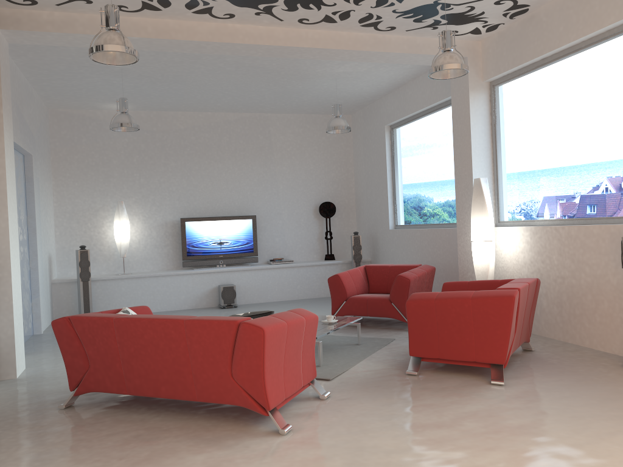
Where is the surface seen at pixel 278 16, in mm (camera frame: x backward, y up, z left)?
(-5577, 2248, 343)

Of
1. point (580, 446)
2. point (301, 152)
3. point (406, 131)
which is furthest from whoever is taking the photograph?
point (301, 152)

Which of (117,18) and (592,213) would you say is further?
(592,213)

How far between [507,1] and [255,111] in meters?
5.48

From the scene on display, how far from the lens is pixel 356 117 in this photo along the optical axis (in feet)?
34.6

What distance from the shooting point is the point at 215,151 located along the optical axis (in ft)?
32.6

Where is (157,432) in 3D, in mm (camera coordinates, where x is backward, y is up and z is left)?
(-3560, -1311, 1018)

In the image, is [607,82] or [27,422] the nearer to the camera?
[27,422]

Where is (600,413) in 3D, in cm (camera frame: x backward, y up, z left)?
(-353, -118, -189)

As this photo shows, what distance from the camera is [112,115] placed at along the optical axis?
30.9 ft

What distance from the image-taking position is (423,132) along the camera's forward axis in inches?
329

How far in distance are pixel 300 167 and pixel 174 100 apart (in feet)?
8.92

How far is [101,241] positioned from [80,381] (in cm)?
573

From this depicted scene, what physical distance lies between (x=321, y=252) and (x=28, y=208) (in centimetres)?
521

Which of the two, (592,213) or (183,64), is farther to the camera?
(183,64)

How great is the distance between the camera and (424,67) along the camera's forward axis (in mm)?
7665

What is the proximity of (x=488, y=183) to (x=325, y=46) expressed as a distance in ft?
7.98

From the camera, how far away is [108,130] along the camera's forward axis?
9393mm

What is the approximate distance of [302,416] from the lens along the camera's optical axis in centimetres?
372

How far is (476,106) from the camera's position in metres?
6.65

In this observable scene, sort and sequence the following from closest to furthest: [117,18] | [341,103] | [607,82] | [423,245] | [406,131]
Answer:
1. [117,18]
2. [607,82]
3. [423,245]
4. [406,131]
5. [341,103]

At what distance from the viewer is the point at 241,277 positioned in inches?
374

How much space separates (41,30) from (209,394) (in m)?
3.92
